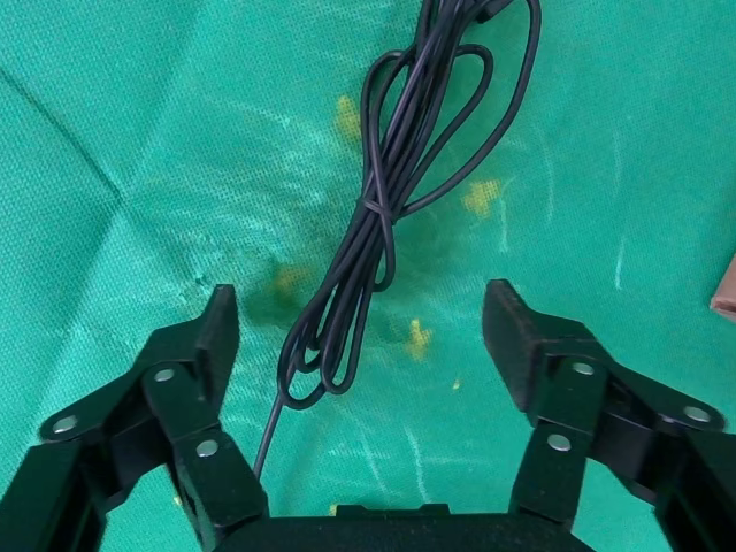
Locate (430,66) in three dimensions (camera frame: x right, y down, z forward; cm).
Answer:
(1.9, -6.4, 15.5)

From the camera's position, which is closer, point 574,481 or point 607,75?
point 574,481

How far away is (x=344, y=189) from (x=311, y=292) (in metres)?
0.037

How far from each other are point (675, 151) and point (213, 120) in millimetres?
178

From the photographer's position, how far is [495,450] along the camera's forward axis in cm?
21.1

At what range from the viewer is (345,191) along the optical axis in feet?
0.555

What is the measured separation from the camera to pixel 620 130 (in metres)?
0.197

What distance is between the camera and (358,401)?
7.42 inches

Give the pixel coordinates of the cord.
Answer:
(380, 194)

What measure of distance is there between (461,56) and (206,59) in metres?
0.085

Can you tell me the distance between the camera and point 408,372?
192 mm

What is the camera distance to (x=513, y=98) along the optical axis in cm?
18.2

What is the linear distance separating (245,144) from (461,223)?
0.081m

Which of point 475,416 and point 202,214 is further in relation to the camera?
point 475,416

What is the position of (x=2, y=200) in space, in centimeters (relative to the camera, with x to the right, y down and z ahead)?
(-10.7, -2.2, 13.9)

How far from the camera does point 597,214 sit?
0.202 meters

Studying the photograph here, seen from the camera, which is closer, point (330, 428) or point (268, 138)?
point (268, 138)

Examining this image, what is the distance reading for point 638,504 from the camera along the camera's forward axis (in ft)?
0.793
